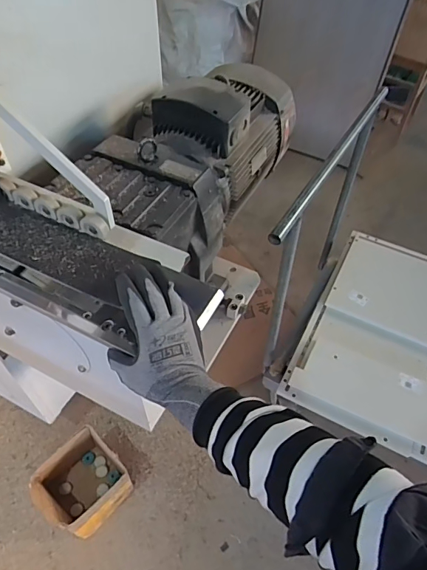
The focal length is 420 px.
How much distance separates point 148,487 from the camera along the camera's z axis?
1236 mm

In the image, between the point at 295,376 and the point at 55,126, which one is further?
the point at 295,376

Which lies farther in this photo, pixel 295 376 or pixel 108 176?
pixel 295 376

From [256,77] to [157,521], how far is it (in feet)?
3.942

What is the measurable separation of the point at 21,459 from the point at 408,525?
1.320m

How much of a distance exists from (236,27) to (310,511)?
261.5 centimetres

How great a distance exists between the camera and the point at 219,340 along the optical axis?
873mm

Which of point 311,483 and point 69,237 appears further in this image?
point 69,237

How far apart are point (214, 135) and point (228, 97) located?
8.3 cm

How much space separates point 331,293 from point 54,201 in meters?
0.911

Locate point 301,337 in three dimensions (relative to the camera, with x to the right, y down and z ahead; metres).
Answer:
(0.256, 0.151, 1.200)

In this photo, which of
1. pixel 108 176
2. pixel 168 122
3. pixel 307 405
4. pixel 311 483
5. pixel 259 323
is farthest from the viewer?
pixel 259 323

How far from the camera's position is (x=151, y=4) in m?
0.930

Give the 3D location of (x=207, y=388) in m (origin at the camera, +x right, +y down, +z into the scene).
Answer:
(-0.005, 0.103, 0.413)

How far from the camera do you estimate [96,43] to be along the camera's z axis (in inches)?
33.86

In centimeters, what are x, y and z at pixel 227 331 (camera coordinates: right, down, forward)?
(2.9, 10.0, 88.2)

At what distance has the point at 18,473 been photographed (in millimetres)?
1250

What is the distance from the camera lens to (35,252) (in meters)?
0.528

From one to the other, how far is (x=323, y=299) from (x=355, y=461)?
103.9cm

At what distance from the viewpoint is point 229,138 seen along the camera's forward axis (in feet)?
2.646

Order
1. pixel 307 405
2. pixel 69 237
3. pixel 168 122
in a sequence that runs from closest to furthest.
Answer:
pixel 69 237 → pixel 168 122 → pixel 307 405

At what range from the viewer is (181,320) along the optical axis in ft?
1.510

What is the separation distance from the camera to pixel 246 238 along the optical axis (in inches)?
72.66
